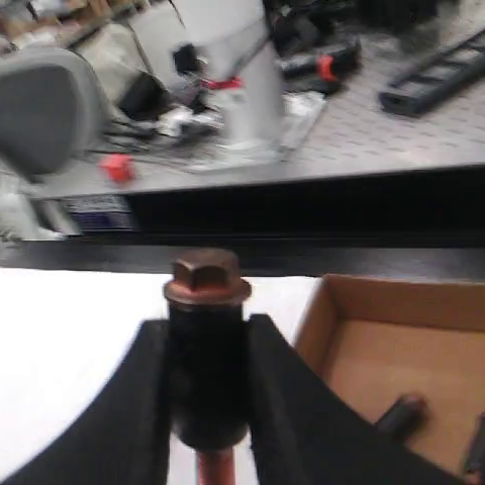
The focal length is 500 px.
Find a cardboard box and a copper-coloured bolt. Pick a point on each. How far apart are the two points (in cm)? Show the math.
Cardboard box: at (383, 338), depth ≈ 42.3 cm
Copper-coloured bolt: at (207, 280), depth ≈ 10.5 cm
Offset across the image ≈ 17.5 cm
Depth offset = 42.3 − 10.5 = 31.8 cm
Straight-line distance = √(offset across the image² + depth offset²) = √(17.5² + 31.8²) = 36.3 cm
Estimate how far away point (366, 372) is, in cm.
40.5
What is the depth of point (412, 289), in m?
0.40
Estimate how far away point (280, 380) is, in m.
0.09
